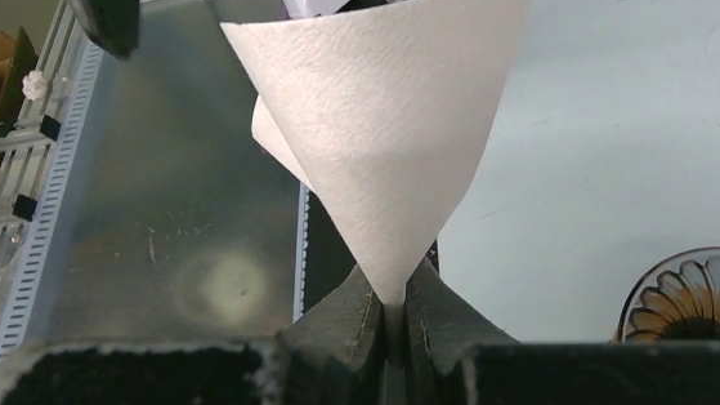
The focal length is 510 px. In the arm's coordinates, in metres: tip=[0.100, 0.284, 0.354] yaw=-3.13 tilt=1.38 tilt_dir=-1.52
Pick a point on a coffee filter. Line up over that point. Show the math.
Coffee filter: at (393, 114)
Spot straight below the gripper: (481, 390)
Error right in the picture ≈ 0.019 m (as if seen from straight overhead; perspective puts the point's pixel left of the landing spot)
Error up in the picture ≈ -0.012 m (as if seen from straight overhead; perspective puts the point's pixel above the landing spot)
Picture right, in the arm's axes = (cos(yaw), sin(yaw)) = (cos(-3.13), sin(-3.13)) = (-1.000, -0.012)
Picture up, in the arm's axes = (-sin(yaw), cos(yaw)) = (0.012, -1.000)
Move = error right × picture right + error up × picture up = 0.019 × (-1.000, -0.012) + (-0.012) × (0.012, -1.000) = (-0.019, 0.012) m
New position = tip + move = (0.100, 0.284) + (-0.019, 0.012) = (0.081, 0.296) m
Length of the move = √((-0.019)² + 0.012²) = 0.022 m
Already lined up (within 0.02 m)? 0.022 ≥ 0.02, so no
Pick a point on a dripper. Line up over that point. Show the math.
Dripper: at (709, 301)
Spot straight below the gripper: (481, 390)
Error right in the picture ≈ 0.141 m
Error up in the picture ≈ 0.022 m
Picture right, in the arm's axes = (cos(yaw), sin(yaw)) = (cos(-3.13), sin(-3.13)) = (-1.000, -0.012)
Picture up, in the arm's axes = (-sin(yaw), cos(yaw)) = (0.012, -1.000)
Move = error right × picture right + error up × picture up = 0.141 × (-1.000, -0.012) + 0.022 × (0.012, -1.000) = (-0.141, -0.024) m
New position = tip + move = (0.100, 0.284) + (-0.141, -0.024) = (-0.041, 0.260) m
Length of the move = √((-0.141)² + (-0.024)²) = 0.143 m
Already lined up (within 0.02 m)? 0.143 ≥ 0.02, so no
